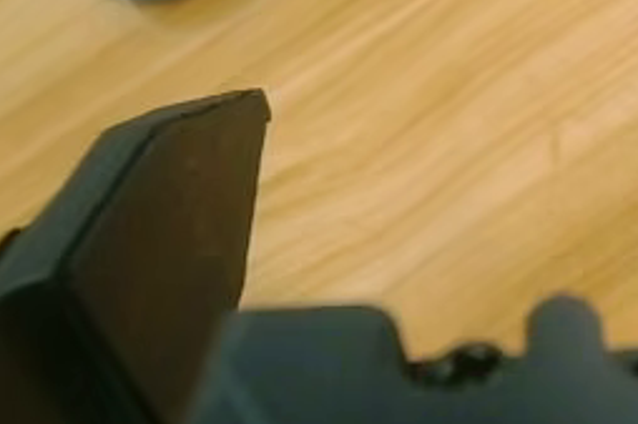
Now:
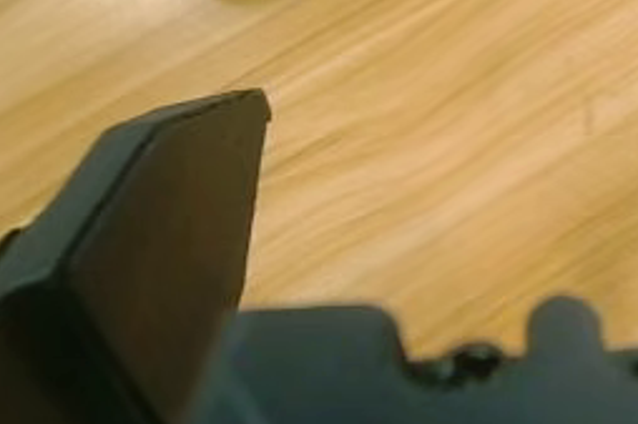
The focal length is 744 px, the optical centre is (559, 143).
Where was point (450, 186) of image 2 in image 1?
[411, 224]
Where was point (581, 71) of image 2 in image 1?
[546, 92]
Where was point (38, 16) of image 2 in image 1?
out of view
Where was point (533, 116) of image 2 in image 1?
[496, 144]
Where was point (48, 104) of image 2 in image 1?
out of view
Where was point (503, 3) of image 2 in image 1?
[460, 18]
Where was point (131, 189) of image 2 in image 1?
on the gripper
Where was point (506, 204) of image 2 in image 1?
[470, 242]
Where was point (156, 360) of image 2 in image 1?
on the gripper
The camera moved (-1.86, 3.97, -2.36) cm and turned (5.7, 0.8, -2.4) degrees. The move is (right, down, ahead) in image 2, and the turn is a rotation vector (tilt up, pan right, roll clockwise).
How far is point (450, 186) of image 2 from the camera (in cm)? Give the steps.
In image 1: (411, 224)
Lens distortion: small
Corrected for the turn = (411, 224) rotated by (-5.7, -0.8, 2.4) degrees = (393, 294)
Disparity in y = 294 − 186 = 108 px
Pixels from centre = 294 − 143 = 151 px
Depth = (focal length × move down − pixels from centre × move ahead) ÷ disparity = (744 × 3.97 − 151 × (-2.36)) ÷ 108 = (2953.68 − (-356.36)) ÷ 108 = 3310.04 ÷ 108 = 30.6 cm
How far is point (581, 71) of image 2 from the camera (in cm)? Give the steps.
In image 1: (546, 92)
Lens distortion: small
Corrected for the turn = (546, 92) rotated by (-5.7, -0.8, 2.4) degrees = (536, 165)
Disparity in y = 165 − 71 = 94 px
Pixels from centre = 165 − 143 = 22 px
Depth = (focal length × move down − pixels from centre × move ahead) ÷ disparity = (744 × 3.97 − 22 × (-2.36)) ÷ 94 = (2953.68 − (-51.92)) ÷ 94 = 3005.6 ÷ 94 = 32.0 cm
